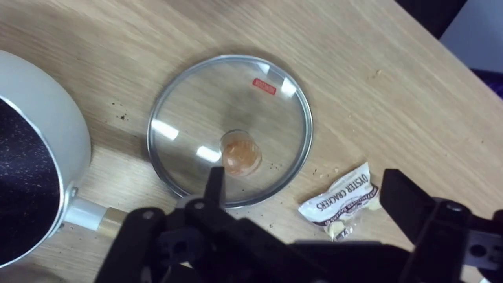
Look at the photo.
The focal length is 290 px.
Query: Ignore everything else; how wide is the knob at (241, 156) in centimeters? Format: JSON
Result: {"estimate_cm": 3.5}
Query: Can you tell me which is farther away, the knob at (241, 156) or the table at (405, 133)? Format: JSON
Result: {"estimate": "table"}
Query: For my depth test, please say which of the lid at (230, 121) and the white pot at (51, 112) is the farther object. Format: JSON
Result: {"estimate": "lid"}
